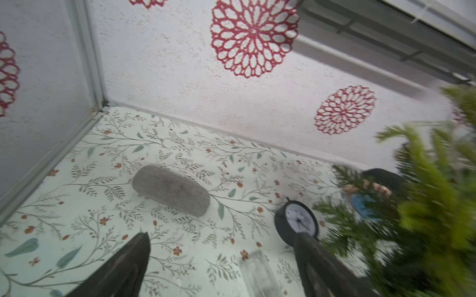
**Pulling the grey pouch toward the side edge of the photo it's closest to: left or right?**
Left

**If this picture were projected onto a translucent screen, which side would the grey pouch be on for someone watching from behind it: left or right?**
Right

